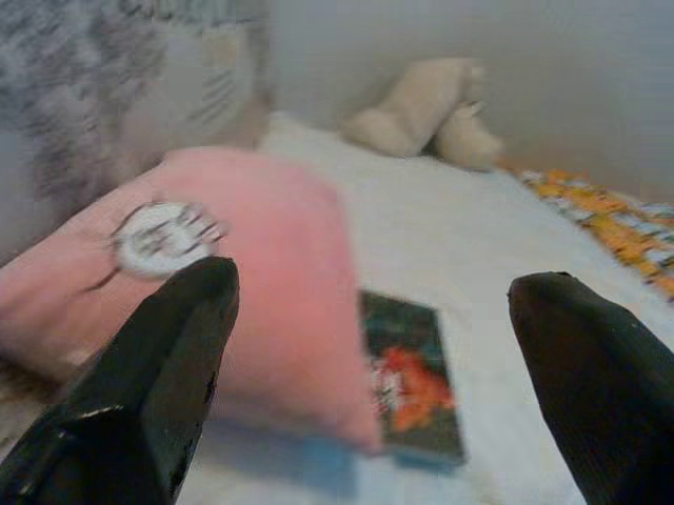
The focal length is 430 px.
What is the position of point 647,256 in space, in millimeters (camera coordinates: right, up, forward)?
(662, -4, 924)

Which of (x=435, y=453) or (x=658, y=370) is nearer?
(x=658, y=370)

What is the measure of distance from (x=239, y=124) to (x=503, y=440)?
0.81 meters

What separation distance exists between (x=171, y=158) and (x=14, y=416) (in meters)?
0.28

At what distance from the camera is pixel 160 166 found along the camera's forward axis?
40.8cm

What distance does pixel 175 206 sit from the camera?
0.33 m

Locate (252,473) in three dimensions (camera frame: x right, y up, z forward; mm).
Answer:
(-64, -157, 305)

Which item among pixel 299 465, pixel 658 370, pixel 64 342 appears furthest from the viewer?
pixel 299 465

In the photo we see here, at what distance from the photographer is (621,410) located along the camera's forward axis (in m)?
0.07

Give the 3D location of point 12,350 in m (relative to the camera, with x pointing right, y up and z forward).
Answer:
(-0.198, -0.058, 0.256)

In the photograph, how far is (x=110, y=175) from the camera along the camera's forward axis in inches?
16.04

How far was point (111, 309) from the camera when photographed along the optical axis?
0.26 metres

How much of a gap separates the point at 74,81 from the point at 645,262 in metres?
1.02

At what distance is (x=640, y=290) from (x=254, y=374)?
2.547ft

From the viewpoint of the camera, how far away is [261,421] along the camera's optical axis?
0.28 meters

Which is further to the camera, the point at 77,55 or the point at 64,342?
the point at 77,55

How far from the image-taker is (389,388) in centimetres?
39.7

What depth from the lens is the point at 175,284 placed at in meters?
0.08

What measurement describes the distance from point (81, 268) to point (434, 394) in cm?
31.2

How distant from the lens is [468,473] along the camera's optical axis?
353mm

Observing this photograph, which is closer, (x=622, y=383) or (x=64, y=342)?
(x=622, y=383)

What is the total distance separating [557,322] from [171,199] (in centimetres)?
31.6

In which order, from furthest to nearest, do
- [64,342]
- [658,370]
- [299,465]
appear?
[299,465]
[64,342]
[658,370]
